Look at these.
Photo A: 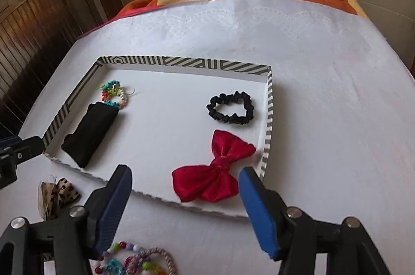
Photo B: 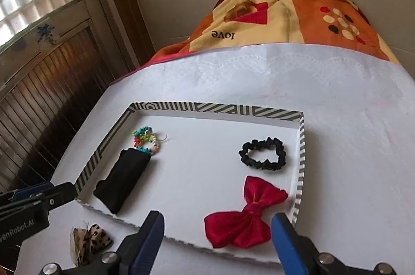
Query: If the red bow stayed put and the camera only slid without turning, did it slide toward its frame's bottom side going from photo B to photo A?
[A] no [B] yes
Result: B
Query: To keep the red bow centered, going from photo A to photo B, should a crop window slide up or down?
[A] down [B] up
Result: A
